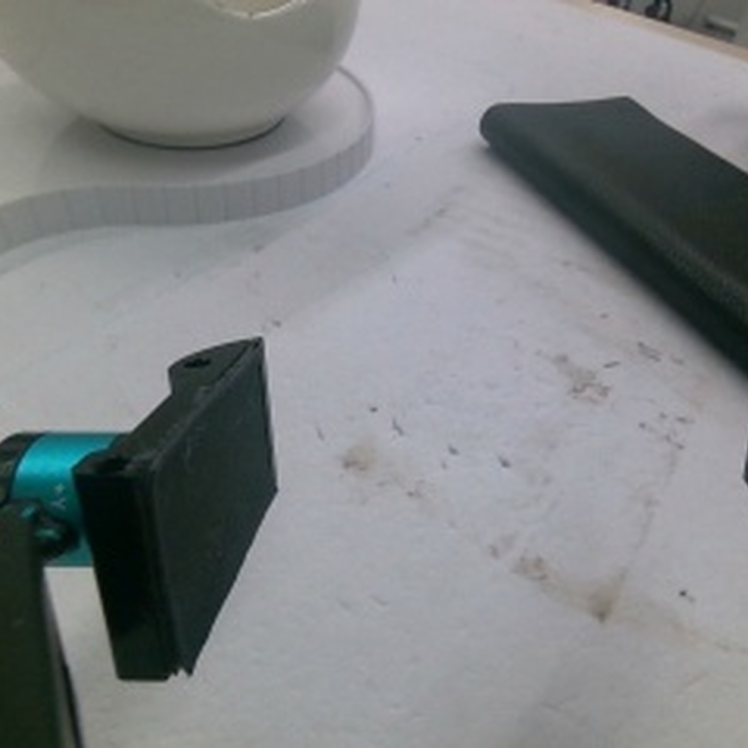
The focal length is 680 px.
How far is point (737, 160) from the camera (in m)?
0.36
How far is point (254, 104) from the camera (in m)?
0.24
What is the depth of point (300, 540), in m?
0.15
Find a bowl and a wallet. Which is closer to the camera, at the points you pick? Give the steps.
Bowl: pixel (179, 60), depth ~ 21.2 cm
Wallet: pixel (709, 235), depth ~ 24.8 cm
Depths: 21.2 < 24.8
Closer: bowl
